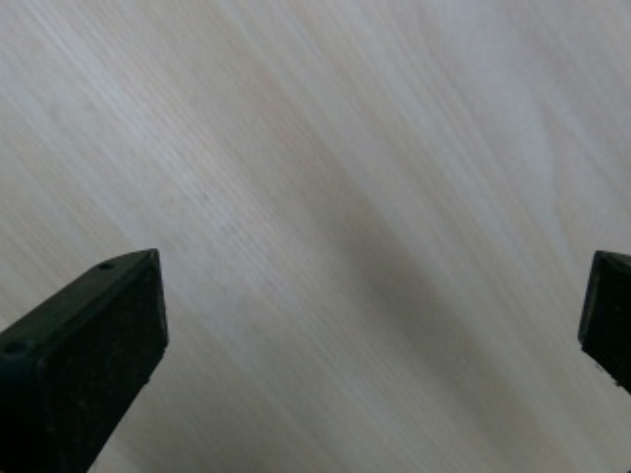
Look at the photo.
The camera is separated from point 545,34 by 0.15 meters.
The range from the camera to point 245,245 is 0.17 meters.
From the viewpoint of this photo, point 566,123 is 0.15 meters away.
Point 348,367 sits 0.17 meters from the camera.
